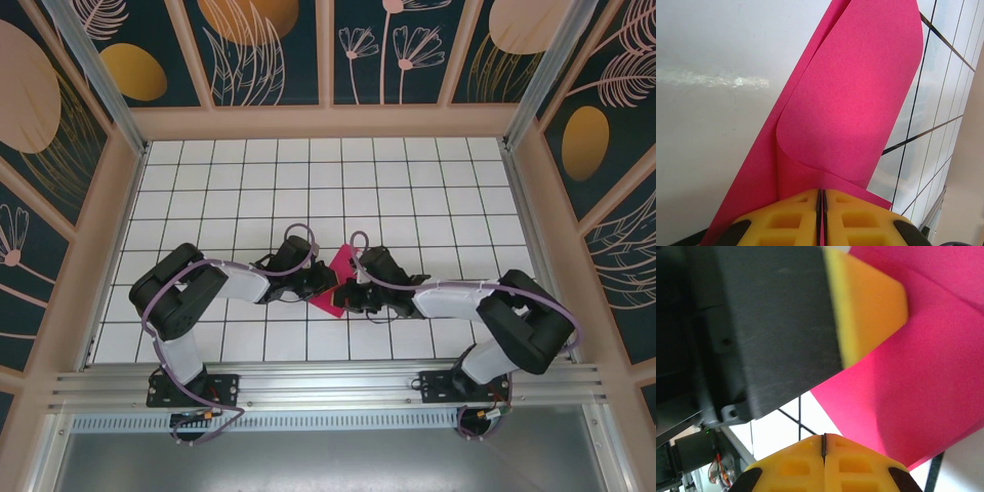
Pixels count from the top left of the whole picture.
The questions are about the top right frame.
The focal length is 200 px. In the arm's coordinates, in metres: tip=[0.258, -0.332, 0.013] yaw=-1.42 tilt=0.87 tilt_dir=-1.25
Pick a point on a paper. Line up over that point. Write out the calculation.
Paper: at (856, 92)
Going straight down, the gripper lands at: (813, 193)
Error right in the image ≈ 0.028 m
Error up in the image ≈ 0.045 m
Image right, in the arm's axes = (cos(yaw), sin(yaw)) = (cos(-1.42), sin(-1.42)) = (0.150, -0.989)
Image up, in the arm's axes = (-sin(yaw), cos(yaw)) = (0.989, 0.150)
Move = error right × image right + error up × image up = 0.028 × (0.150, -0.989) + 0.045 × (0.989, 0.150) = (0.049, -0.021) m
New position = tip + move = (0.258, -0.332) + (0.049, -0.021) = (0.307, -0.353) m
Length of the move = √(0.049² + (-0.021)²) = 0.053 m
Already lined up (within 0.02 m)? 0.053 ≥ 0.02, so no
